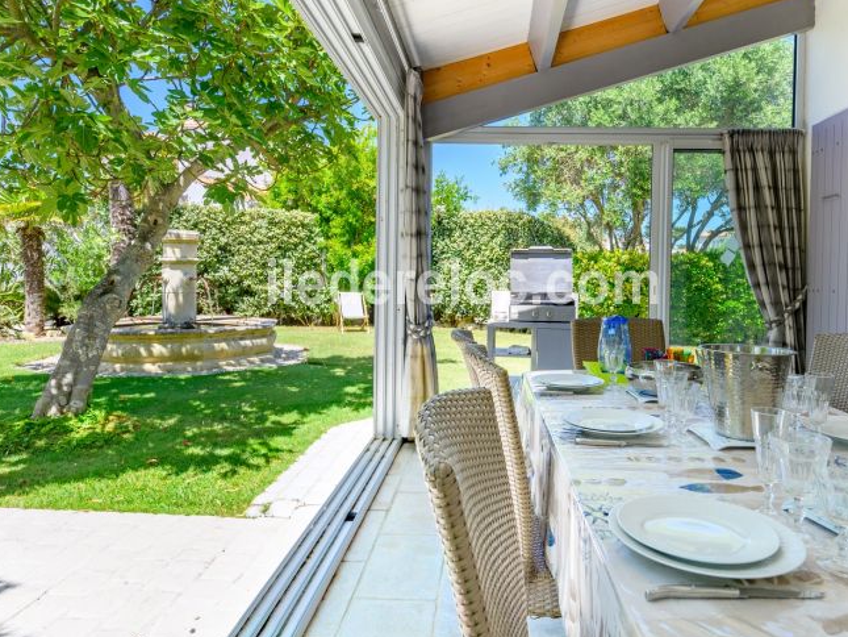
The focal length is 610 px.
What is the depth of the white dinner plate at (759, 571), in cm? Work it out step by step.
Edge pixels: (620, 543), (806, 550)
Real size ≈ 24.0 cm
Size in pixels = √((806 − 620)² + (550 − 543)²) = 186 px
Distance = focal length × real size / size in pixels = 610 × 24.0 / 186 = 78.7 cm
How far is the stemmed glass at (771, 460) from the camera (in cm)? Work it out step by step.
Edge pixels: (778, 408), (766, 513)
Real size ≈ 17.7 cm
Size in pixels = √((778 − 766)² + (513 − 408)²) = 106 px
Distance = focal length × real size / size in pixels = 610 × 17.7 / 106 = 101.9 cm
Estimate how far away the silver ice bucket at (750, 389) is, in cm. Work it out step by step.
Edge pixels: (746, 344), (746, 442)
Real size ≈ 23.5 cm
Size in pixels = 442 − 344 = 98 px
Distance = focal length × real size / size in pixels = 610 × 23.5 / 98 = 146.3 cm
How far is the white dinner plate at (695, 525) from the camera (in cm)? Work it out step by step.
Edge pixels: (614, 510), (778, 551)
Real size ≈ 24.8 cm
Size in pixels = √((778 − 614)² + (551 − 510)²) = 169 px
Distance = focal length × real size / size in pixels = 610 × 24.8 / 169 = 89.5 cm
